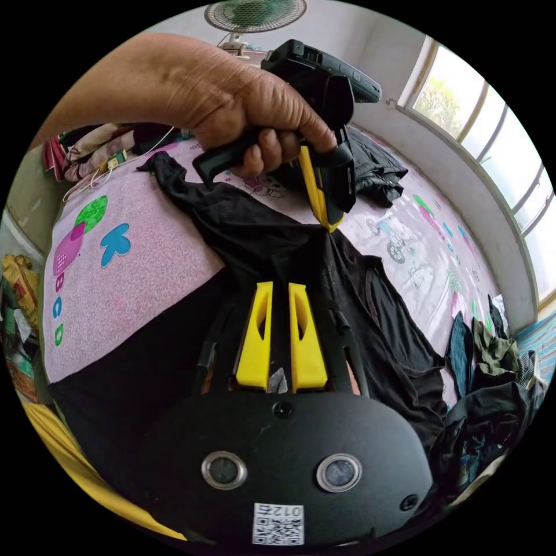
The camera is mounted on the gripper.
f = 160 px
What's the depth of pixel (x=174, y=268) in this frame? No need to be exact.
Looks like 22 cm.
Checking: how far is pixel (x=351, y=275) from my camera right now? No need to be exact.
About 26 cm.
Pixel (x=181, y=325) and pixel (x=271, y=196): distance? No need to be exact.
Close to 29 cm.
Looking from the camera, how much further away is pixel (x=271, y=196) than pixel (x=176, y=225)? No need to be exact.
Around 7 cm, I think.
